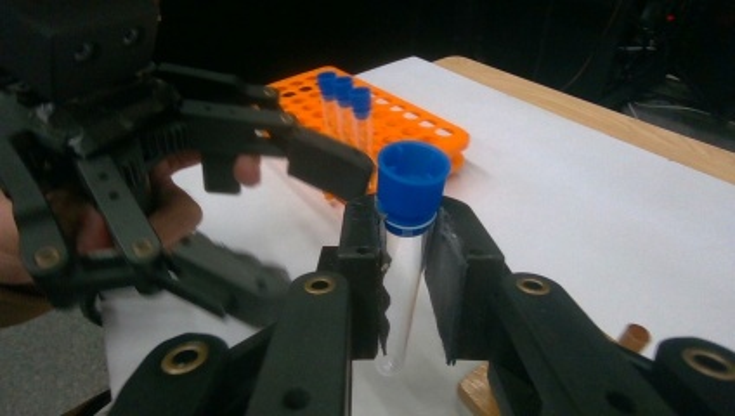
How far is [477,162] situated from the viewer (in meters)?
0.390

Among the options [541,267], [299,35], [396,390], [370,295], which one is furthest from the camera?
[299,35]

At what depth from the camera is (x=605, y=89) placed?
58.71 inches

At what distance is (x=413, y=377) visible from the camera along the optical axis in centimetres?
22.7

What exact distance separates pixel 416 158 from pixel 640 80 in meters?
2.043

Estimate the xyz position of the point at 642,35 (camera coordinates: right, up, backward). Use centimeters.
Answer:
(114.3, 71.4, -155.1)

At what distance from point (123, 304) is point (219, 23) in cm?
101.7

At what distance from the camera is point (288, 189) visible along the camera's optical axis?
1.230ft

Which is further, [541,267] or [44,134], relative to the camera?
[541,267]

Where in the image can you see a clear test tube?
[399,286]

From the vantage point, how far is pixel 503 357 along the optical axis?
0.235 feet

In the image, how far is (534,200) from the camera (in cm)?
33.9

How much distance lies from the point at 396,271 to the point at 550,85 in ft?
5.314

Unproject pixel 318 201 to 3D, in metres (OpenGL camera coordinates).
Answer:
(-0.046, 0.005, -0.358)

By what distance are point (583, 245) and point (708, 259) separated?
0.084 m

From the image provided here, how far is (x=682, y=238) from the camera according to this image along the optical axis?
0.963ft

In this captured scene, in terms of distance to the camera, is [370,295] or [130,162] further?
[130,162]

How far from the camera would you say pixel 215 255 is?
0.117 m
